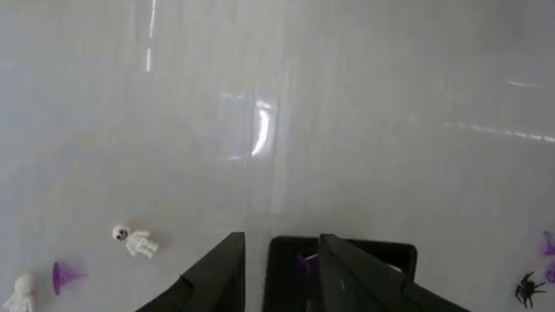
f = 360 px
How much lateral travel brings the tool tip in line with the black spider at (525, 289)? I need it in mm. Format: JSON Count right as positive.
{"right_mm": 260}
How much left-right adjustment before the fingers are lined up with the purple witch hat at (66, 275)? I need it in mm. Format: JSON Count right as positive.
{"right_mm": -151}
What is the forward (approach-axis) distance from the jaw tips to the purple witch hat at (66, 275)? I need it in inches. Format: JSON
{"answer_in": 5.2}
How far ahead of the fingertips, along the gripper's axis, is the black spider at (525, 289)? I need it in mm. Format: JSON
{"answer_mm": 196}
